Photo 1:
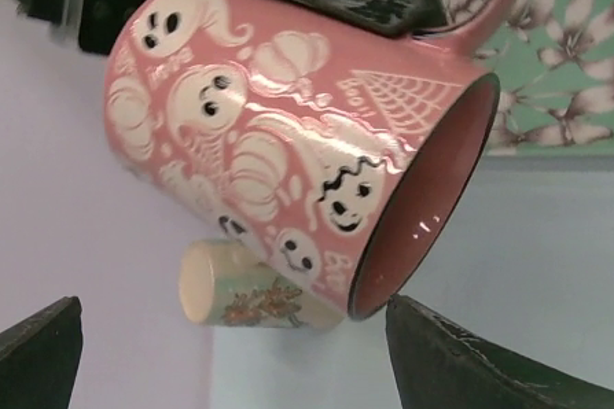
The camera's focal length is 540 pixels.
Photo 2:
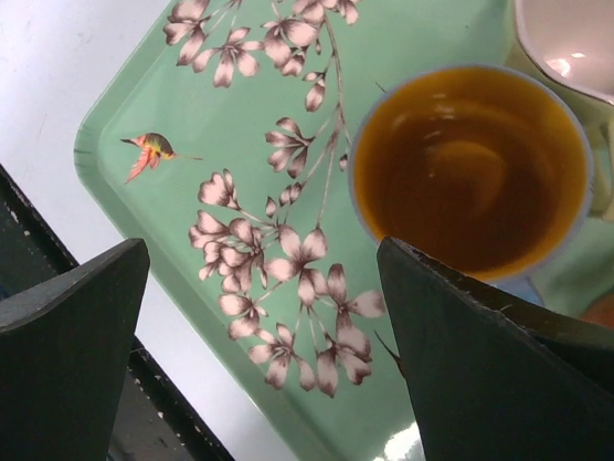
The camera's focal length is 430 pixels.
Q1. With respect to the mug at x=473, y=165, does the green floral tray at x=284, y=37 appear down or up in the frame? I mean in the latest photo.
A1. Up

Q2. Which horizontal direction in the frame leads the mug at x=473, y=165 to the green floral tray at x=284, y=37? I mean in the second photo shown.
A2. Left

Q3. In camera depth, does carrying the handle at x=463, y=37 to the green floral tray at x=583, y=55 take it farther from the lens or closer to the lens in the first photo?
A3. Farther

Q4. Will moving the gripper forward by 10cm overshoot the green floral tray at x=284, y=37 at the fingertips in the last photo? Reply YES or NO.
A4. NO

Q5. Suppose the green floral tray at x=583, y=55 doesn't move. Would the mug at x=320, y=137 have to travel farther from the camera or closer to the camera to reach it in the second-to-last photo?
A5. Farther

